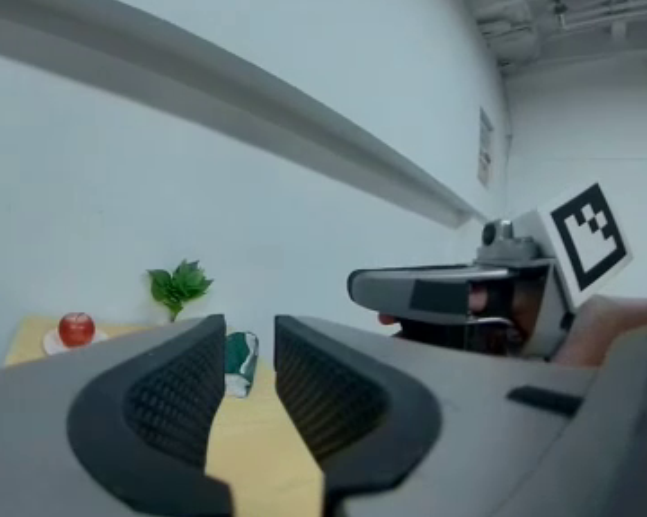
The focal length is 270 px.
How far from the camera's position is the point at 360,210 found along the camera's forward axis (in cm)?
119.1

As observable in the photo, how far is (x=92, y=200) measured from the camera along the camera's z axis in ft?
1.593

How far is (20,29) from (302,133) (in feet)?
2.958

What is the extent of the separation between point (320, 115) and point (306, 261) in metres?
0.526

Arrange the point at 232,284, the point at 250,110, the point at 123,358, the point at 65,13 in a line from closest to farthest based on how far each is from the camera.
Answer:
1. the point at 123,358
2. the point at 65,13
3. the point at 250,110
4. the point at 232,284

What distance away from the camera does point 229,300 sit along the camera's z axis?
84.6 centimetres

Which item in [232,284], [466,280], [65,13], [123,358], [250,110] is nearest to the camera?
[123,358]

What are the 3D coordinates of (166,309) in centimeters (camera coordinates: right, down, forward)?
(-43.4, 16.7, 70.4)

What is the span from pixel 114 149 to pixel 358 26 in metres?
0.927

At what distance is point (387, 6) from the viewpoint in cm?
86.9

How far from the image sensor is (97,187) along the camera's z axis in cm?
48.6

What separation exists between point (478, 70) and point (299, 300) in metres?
2.291

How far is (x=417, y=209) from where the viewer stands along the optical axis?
5.151 ft

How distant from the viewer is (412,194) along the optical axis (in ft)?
4.889

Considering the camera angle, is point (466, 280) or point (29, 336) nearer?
point (466, 280)

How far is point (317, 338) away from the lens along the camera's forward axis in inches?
3.93

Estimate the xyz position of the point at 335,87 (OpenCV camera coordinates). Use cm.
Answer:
(6.0, -52.3, 74.2)

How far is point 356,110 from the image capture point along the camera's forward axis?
83.4 centimetres

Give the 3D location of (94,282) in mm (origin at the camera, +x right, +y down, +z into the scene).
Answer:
(-563, 96, 545)

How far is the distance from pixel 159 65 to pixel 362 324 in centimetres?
138.4

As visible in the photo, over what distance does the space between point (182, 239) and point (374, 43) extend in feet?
3.250

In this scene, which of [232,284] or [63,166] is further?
[232,284]

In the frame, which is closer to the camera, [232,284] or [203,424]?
[203,424]
